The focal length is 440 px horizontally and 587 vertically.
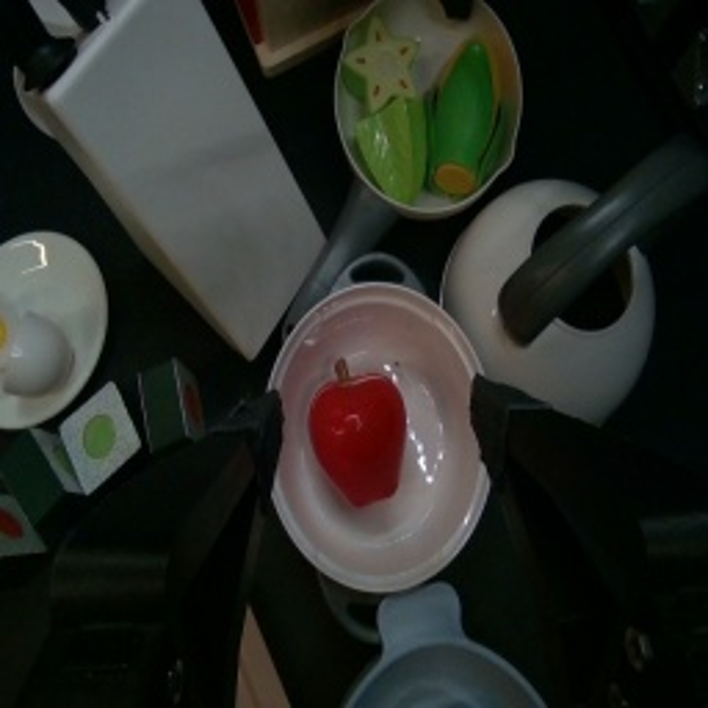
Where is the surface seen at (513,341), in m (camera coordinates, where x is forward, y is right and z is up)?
(0.226, 0.082, 0.004)

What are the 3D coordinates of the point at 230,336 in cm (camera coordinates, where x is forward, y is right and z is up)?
(24.5, -7.1, 0.7)

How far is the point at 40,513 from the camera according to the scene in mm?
226

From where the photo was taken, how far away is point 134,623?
0.070 metres

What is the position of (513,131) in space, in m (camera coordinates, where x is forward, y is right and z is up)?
(0.285, 0.104, 0.109)

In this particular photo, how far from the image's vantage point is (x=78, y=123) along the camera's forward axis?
16.9cm

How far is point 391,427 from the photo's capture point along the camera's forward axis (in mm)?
227

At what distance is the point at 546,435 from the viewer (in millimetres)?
101

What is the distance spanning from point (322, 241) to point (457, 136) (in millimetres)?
101

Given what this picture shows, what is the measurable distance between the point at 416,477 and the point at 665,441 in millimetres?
168

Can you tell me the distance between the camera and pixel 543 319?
192mm

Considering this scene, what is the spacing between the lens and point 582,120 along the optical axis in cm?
34.0

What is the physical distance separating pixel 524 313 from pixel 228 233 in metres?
0.150

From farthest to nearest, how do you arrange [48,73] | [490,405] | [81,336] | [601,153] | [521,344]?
[601,153]
[81,336]
[521,344]
[48,73]
[490,405]

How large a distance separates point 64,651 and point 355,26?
1.035 feet

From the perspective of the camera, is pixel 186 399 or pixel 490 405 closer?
pixel 490 405

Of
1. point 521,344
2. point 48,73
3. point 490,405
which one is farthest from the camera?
point 521,344

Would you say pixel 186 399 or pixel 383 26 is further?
pixel 383 26

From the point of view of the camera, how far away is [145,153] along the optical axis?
0.618 ft

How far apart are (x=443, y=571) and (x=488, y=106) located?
0.728 ft

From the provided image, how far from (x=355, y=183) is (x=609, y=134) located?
0.690 ft

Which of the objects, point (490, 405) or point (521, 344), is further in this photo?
point (521, 344)

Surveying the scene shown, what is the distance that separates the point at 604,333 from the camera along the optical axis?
0.217 m
